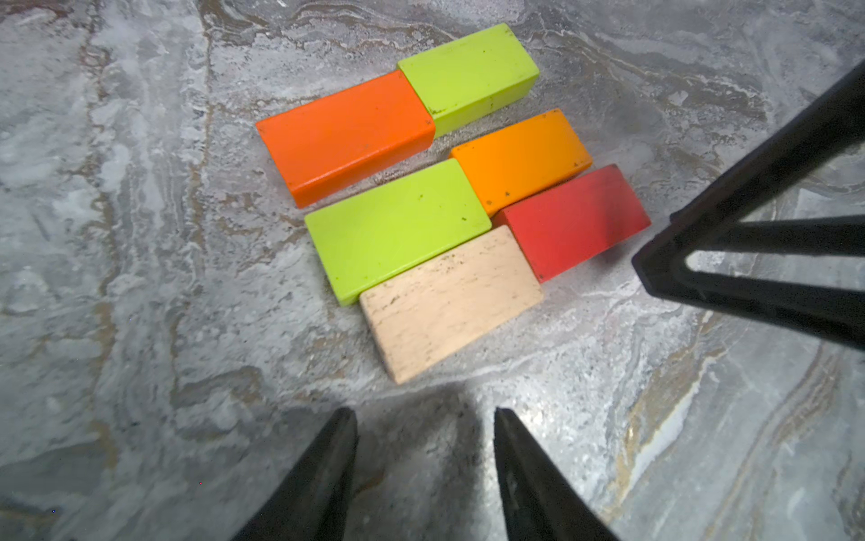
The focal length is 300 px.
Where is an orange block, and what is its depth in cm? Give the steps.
Location: (331, 141)
Edge pixels: (276, 166), (419, 98)
Size in the image = sqrt((419 - 276)**2 + (166 - 98)**2) = 158 px
Actual size ~ 5.6 cm
Depth = focal length * actual size / size in the image = 300 * 5.6 / 158 = 10.6 cm
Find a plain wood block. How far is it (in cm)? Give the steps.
Location: (434, 309)
Edge pixels: (376, 341), (526, 260)
Size in the image = sqrt((526 - 376)**2 + (341 - 260)**2) = 170 px
Actual size ~ 5.5 cm
Depth = focal length * actual size / size in the image = 300 * 5.5 / 170 = 9.7 cm
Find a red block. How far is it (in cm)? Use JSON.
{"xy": [569, 222], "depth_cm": 11.0}
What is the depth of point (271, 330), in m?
0.096
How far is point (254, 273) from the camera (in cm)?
9.9
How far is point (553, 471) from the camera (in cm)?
6.8
